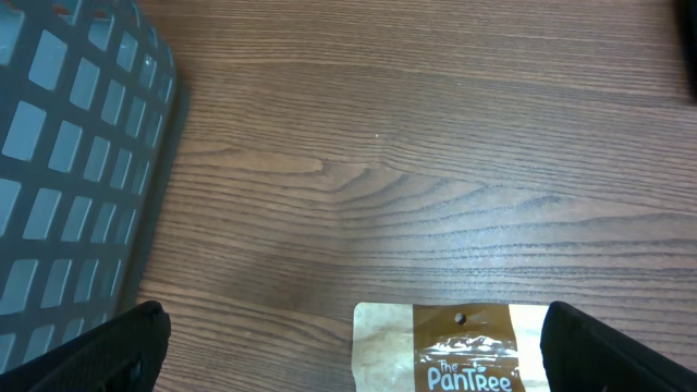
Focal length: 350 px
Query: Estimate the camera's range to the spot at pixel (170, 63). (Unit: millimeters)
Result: Roughly 267 millimeters.
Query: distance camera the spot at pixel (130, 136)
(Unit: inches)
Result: Roughly 9.0 inches.
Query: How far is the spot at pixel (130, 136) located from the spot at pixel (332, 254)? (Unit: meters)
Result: Roughly 0.162 meters.
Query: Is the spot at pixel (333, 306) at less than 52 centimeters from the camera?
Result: Yes.
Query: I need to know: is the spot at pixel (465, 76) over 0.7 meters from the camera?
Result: No.
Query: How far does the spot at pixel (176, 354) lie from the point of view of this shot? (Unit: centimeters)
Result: Roughly 27.6 centimeters.
